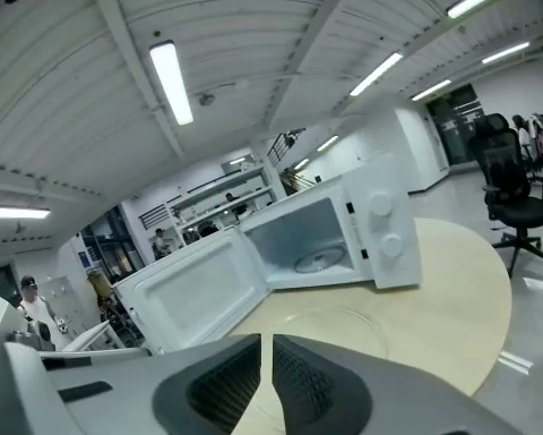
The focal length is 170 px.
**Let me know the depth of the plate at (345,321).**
27.8 centimetres

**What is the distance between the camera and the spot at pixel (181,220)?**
281.1 centimetres

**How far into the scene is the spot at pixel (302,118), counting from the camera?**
393.1 centimetres

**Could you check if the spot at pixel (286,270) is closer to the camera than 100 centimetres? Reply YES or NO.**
YES

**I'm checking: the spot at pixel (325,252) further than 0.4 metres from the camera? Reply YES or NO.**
YES

